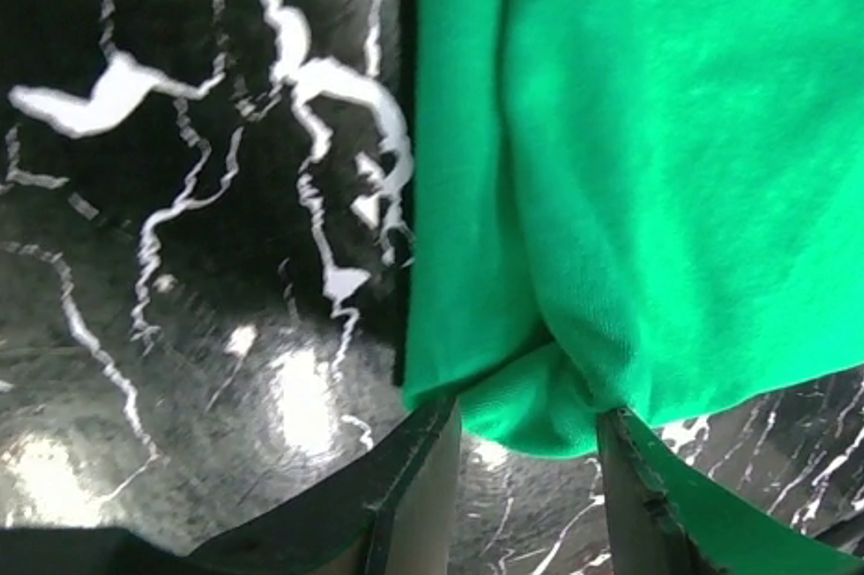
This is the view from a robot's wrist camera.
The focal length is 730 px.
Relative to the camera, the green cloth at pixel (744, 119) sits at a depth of 0.141 m.
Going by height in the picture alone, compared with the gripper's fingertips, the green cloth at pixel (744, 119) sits higher.
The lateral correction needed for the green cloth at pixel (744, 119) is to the right.
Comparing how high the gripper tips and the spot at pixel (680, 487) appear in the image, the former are higher.
